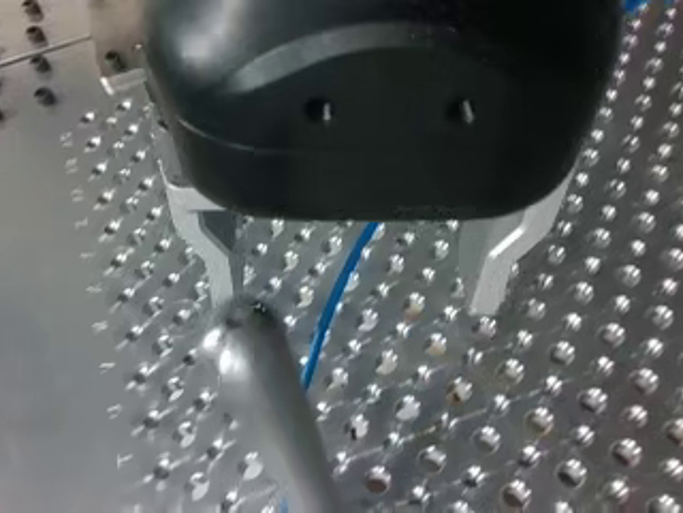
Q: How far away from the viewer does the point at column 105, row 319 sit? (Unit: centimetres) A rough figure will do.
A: 26 centimetres
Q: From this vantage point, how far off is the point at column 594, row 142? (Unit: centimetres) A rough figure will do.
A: 30 centimetres
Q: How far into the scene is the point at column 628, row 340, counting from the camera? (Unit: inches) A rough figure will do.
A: 10 inches
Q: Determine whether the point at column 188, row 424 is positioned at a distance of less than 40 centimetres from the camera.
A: yes
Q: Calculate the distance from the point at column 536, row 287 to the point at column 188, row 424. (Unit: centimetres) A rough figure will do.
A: 14 centimetres
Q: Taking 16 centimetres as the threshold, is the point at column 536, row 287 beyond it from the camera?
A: yes
